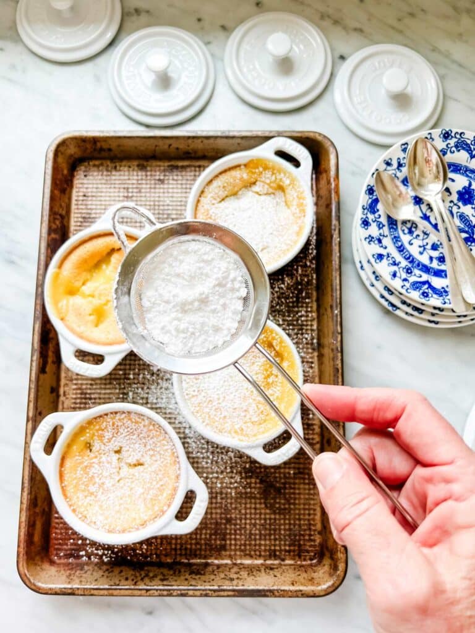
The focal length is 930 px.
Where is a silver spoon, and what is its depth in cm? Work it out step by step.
Location: (428, 193)
Edges: (416, 140), (463, 311)
Size in the image = sqrt((463 - 416)^2 + (311 - 140)^2) = 177 px
True size ≈ 13.2 cm
Depth = focal length * true size / size in the image = 930 * 13.2 / 177 = 69.4 cm
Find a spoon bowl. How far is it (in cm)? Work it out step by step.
Location: (426, 169)
Edges: (420, 138), (431, 196)
Size in the image = sqrt((431 - 420)^2 + (196 - 138)^2) = 59 px
True size ≈ 4.5 cm
Depth = focal length * true size / size in the image = 930 * 4.5 / 59 = 70.9 cm
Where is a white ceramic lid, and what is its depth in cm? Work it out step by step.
Location: (387, 94)
Edges: (335, 89), (443, 97)
Size in the image = sqrt((443 - 335)^2 + (97 - 89)^2) = 108 px
True size ≈ 8.6 cm
Depth = focal length * true size / size in the image = 930 * 8.6 / 108 = 74.1 cm
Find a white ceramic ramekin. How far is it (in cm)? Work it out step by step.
Location: (99, 534)
Edges: (33, 436), (201, 519)
Size in the image = sqrt((201 - 33)^2 + (519 - 436)^2) = 187 px
True size ≈ 13.0 cm
Depth = focal length * true size / size in the image = 930 * 13.0 / 187 = 64.7 cm
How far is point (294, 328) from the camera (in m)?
0.695
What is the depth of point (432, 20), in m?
0.755
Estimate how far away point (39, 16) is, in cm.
75.2
